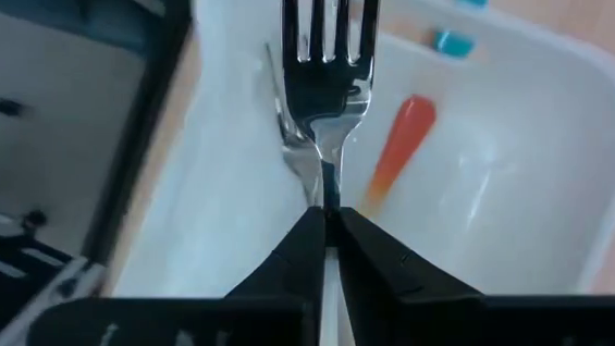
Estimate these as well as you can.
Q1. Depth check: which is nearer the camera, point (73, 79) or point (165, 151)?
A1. Point (165, 151)

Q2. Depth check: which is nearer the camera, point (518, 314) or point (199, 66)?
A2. Point (518, 314)

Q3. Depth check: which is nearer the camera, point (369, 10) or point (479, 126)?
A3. Point (369, 10)

